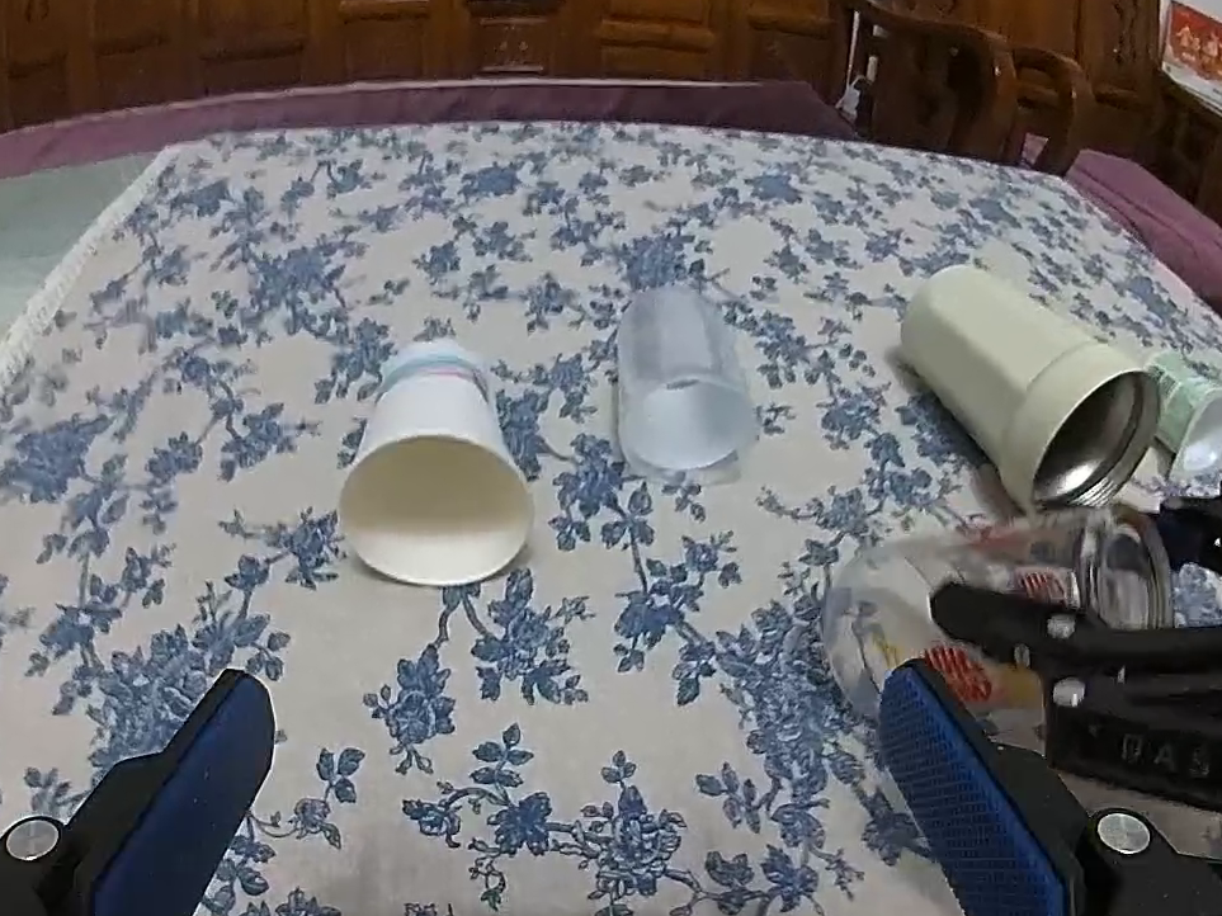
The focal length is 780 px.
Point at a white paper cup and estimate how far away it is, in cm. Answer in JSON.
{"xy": [435, 473], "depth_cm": 26.9}
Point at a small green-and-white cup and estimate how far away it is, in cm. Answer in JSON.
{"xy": [1194, 411], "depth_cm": 34.0}
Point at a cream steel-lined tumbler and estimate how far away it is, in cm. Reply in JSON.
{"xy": [1023, 385], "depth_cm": 30.9}
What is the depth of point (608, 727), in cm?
25.3
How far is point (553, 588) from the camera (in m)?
0.297
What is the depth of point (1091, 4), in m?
1.170
